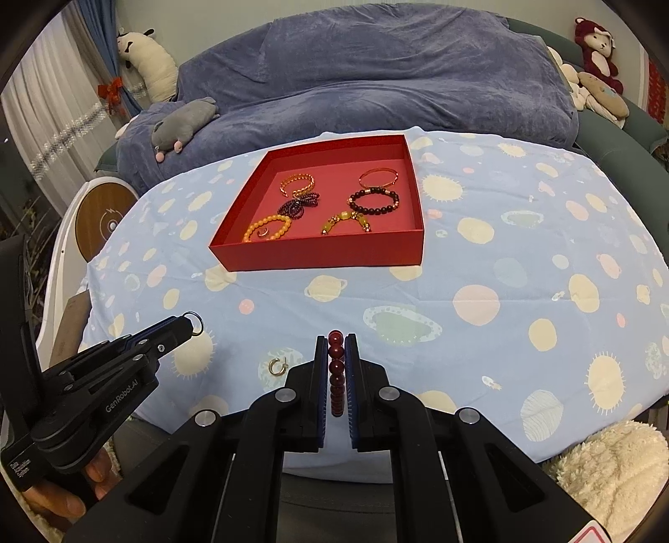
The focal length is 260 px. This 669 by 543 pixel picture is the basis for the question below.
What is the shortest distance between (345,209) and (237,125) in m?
0.922

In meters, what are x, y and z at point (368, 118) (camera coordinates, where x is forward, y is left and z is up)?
(0.803, -0.117, 0.588)

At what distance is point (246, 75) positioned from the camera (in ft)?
3.491

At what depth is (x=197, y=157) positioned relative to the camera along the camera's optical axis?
935mm

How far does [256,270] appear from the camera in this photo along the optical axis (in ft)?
0.999

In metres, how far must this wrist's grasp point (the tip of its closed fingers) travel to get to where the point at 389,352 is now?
0.103

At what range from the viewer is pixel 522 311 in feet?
0.675

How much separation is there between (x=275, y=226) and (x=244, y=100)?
4.356 feet

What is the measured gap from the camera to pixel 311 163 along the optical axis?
0.425 m

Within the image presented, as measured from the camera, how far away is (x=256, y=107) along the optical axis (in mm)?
1061

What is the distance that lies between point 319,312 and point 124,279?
0.406 metres

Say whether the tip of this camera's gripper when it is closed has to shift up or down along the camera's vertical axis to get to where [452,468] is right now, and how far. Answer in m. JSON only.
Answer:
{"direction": "down", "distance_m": 0.016}

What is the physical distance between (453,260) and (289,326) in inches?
7.33

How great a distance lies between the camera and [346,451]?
17.3cm

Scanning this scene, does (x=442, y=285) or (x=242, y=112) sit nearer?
(x=442, y=285)

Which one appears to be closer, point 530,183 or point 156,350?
point 156,350

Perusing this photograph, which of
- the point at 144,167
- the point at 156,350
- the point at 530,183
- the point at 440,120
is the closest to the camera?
the point at 156,350

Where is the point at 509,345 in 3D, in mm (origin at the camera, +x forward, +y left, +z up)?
(191, -157, -59)

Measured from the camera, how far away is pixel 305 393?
0.258 feet

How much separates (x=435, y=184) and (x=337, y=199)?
0.483 ft

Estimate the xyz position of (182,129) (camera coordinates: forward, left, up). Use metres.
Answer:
(0.919, 0.728, 0.721)

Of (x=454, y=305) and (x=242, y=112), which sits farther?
(x=242, y=112)

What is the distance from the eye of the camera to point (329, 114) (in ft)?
2.690

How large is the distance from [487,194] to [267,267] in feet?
1.037

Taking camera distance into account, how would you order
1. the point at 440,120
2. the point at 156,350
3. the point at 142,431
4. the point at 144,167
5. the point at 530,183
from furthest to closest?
the point at 144,167 → the point at 440,120 → the point at 530,183 → the point at 142,431 → the point at 156,350

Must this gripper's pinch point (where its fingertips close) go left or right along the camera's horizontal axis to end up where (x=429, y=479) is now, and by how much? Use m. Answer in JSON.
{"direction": "right", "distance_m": 0.019}

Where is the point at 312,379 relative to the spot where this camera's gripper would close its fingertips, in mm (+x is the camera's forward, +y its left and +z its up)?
(-44, 9, 2)
